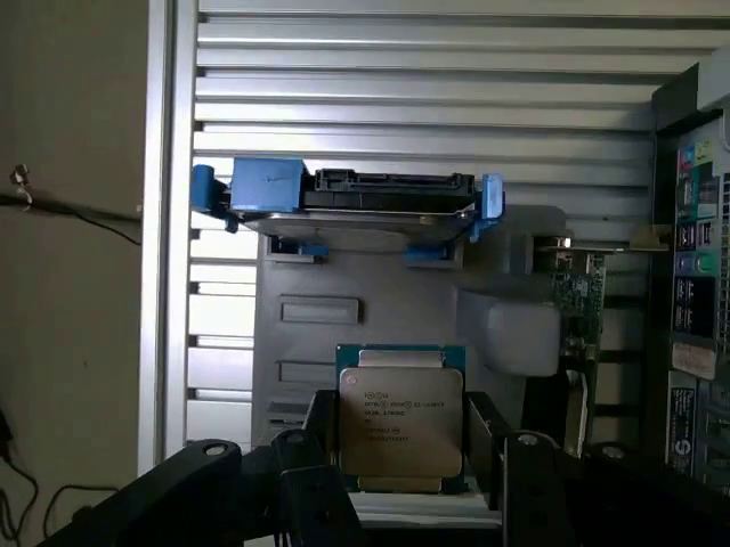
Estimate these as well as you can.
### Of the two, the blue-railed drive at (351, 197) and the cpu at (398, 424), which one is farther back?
I'd go with the blue-railed drive.

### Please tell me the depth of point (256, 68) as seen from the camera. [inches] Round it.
Somewhere near 13 in.

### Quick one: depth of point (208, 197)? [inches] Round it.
That's 6 in.

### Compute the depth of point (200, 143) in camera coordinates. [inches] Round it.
Estimated at 13 in.

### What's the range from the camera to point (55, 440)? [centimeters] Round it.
Approximately 123 cm.

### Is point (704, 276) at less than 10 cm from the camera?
No

